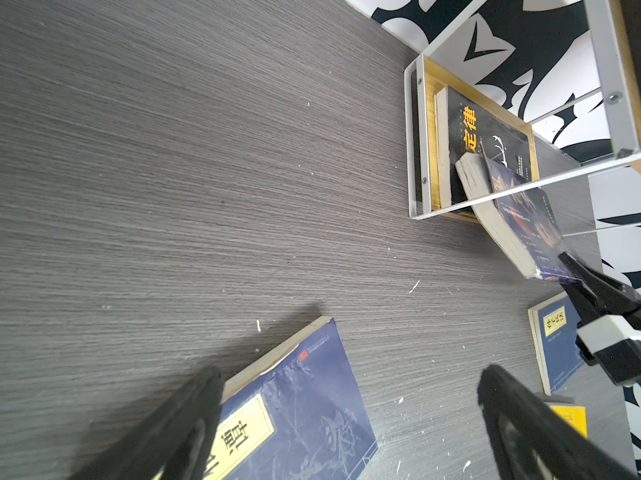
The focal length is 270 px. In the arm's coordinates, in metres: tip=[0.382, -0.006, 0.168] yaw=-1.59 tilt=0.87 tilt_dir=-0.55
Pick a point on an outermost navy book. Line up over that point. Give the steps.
Outermost navy book: at (295, 429)
Where the gripper would land: (250, 339)
Offset right in the image ~ 0.036 m
Offset up in the image ~ -0.062 m
Image right, in the arm's axes = (cos(yaw), sin(yaw)) = (cos(-1.59), sin(-1.59)) = (-0.019, -1.000)
Image up, in the arm's axes = (-sin(yaw), cos(yaw)) = (1.000, -0.019)
Move = offset right * image right + offset up * image up = 0.036 * (-0.019, -1.000) + (-0.062) * (1.000, -0.019) = (-0.063, -0.035) m
New position = tip + move = (0.382, -0.006) + (-0.063, -0.035) = (0.319, -0.041) m
Length of the move = sqrt((-0.063)**2 + (-0.035)**2) = 0.072 m
Lined up before the move (within 0.02 m)? 0.072 >= 0.02, so no
